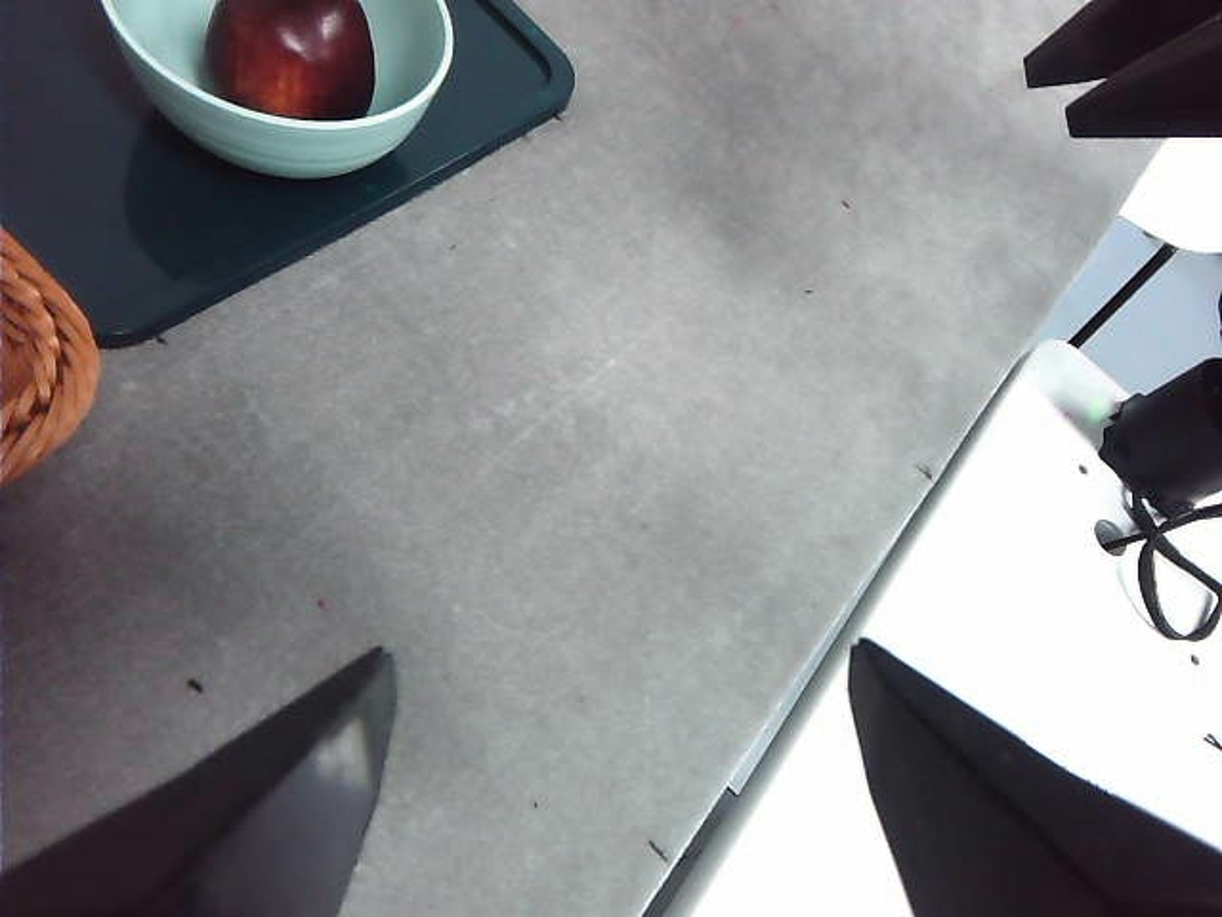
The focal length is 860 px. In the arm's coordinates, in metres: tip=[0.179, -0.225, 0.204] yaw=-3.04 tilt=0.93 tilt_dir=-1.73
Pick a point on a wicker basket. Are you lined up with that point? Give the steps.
Wicker basket: at (48, 352)
Spot straight below the gripper: (440, 836)
Gap right in the image ≈ -0.124 m
Gap up in the image ≈ 0.105 m
Image right, in the arm's axes = (cos(yaw), sin(yaw)) = (cos(-3.04), sin(-3.04)) = (-0.995, -0.101)
Image up, in the arm's axes = (-sin(yaw), cos(yaw)) = (0.101, -0.995)
Move = gap right * image right + gap up * image up = -0.124 * (-0.995, -0.101) + 0.105 * (0.101, -0.995) = (0.134, -0.092) m
Target = tip + move = (0.179, -0.225) + (0.134, -0.092) = (0.313, -0.317) m
Distance to move = sqrt(0.134^2 + (-0.092)^2) = 0.163 m
Lined up (within 0.02 m)? 0.163 >= 0.02, so no
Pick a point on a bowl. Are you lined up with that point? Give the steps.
Bowl: at (159, 33)
Spot straight below the gripper: (440, 836)
Gap right in the image ≈ -0.139 m
Gap up in the image ≈ 0.269 m
Image right, in the arm's axes = (cos(yaw), sin(yaw)) = (cos(-3.04), sin(-3.04)) = (-0.995, -0.101)
Image up, in the arm's axes = (-sin(yaw), cos(yaw)) = (0.101, -0.995)
Move = gap right * image right + gap up * image up = -0.139 * (-0.995, -0.101) + 0.269 * (0.101, -0.995) = (0.165, -0.254) m
Target = tip + move = (0.179, -0.225) + (0.165, -0.254) = (0.344, -0.479) m
Distance to move = sqrt(0.165^2 + (-0.254)^2) = 0.303 m
Lined up (within 0.02 m)? 0.303 >= 0.02, so no
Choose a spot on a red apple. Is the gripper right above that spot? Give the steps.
Red apple: at (294, 58)
Spot straight below the gripper: (440, 836)
Gap right in the image ≈ -0.087 m
Gap up in the image ≈ 0.246 m
Image right, in the arm's axes = (cos(yaw), sin(yaw)) = (cos(-3.04), sin(-3.04)) = (-0.995, -0.101)
Image up, in the arm's axes = (-sin(yaw), cos(yaw)) = (0.101, -0.995)
Move = gap right * image right + gap up * image up = -0.087 * (-0.995, -0.101) + 0.246 * (0.101, -0.995) = (0.111, -0.236) m
Target = tip + move = (0.179, -0.225) + (0.111, -0.236) = (0.290, -0.461) m
Distance to move = sqrt(0.111^2 + (-0.236)^2) = 0.261 m
Lined up (within 0.02 m)? 0.261 >= 0.02, so no
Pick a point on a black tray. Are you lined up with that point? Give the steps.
Black tray: at (149, 228)
Spot straight below the gripper: (440, 836)
Gap right in the image ≈ -0.129 m
Gap up in the image ≈ 0.198 m
Image right, in the arm's axes = (cos(yaw), sin(yaw)) = (cos(-3.04), sin(-3.04)) = (-0.995, -0.101)
Image up, in the arm's axes = (-sin(yaw), cos(yaw)) = (0.101, -0.995)
Move = gap right * image right + gap up * image up = -0.129 * (-0.995, -0.101) + 0.198 * (0.101, -0.995) = (0.148, -0.184) m
Target = tip + move = (0.179, -0.225) + (0.148, -0.184) = (0.327, -0.409) m
Distance to move = sqrt(0.148^2 + (-0.184)^2) = 0.236 m
Lined up (within 0.02 m)? 0.236 >= 0.02, so no
